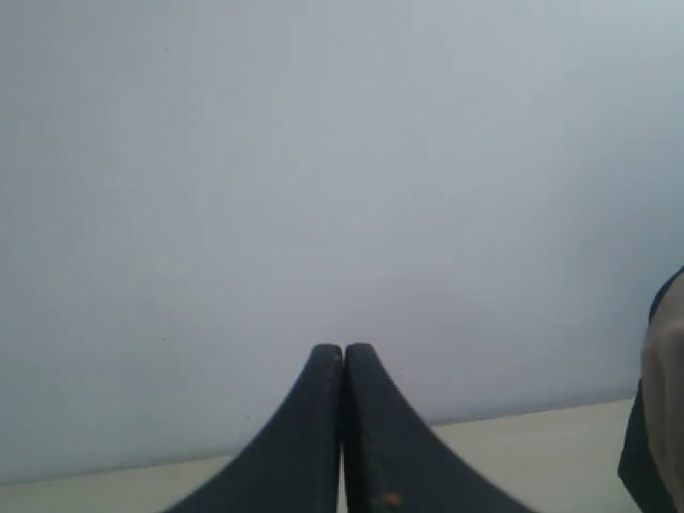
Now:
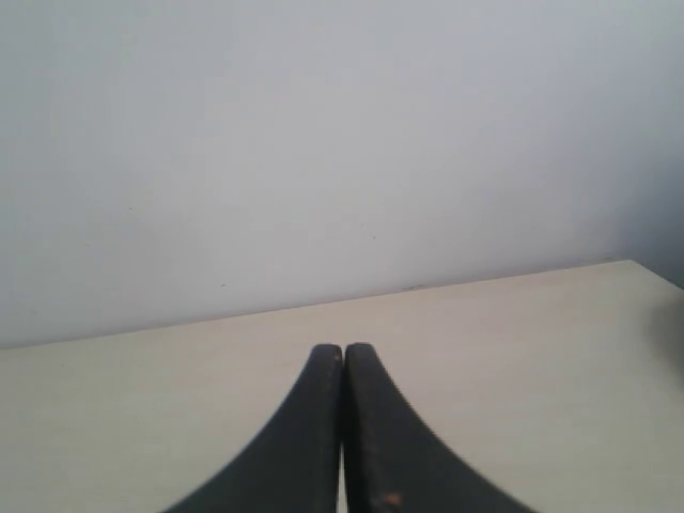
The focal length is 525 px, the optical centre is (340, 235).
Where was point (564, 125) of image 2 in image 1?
[586, 259]
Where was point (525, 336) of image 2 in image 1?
[564, 480]
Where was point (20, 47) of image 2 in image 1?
[83, 194]
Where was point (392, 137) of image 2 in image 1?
[418, 269]
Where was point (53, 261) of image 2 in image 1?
[89, 390]
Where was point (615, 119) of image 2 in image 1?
[635, 252]
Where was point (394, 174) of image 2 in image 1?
[421, 305]
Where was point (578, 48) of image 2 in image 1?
[592, 189]
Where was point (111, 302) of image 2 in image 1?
[140, 434]
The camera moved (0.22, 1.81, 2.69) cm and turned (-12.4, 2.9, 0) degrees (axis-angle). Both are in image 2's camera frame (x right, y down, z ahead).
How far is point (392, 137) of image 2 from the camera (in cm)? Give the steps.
In image 1: (418, 269)
Lens distortion: small
With the camera's turn undone = (418, 269) rotated by (12.4, -2.9, 0) degrees = (392, 155)
Parallax in y = 155 − 137 = 18 px
Pixels from centre = 155 − 235 = -80 px
Depth = (focal length × move down − pixels from centre × move ahead) / parallax = (525 × 1.81 − (-80) × 2.69) / 18 = (950.25 − (-215.2)) / 18 = 1165.45 / 18 = 64.7 cm
